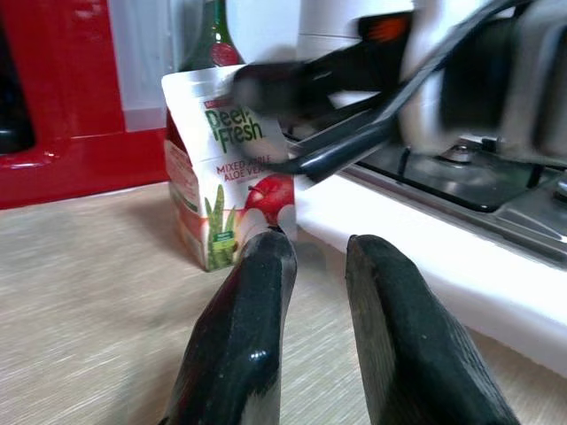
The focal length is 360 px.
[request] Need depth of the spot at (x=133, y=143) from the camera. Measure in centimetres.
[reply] 32.1 centimetres from the camera.
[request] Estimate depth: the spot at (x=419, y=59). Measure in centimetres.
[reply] Depth: 12.9 centimetres.
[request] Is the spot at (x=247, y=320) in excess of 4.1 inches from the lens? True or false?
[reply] false
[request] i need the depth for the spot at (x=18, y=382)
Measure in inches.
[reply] The depth is 5.9 inches.
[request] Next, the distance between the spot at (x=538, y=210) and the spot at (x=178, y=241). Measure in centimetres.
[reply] About 29.4 centimetres, straight-line.
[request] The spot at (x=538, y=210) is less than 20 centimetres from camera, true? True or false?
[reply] false
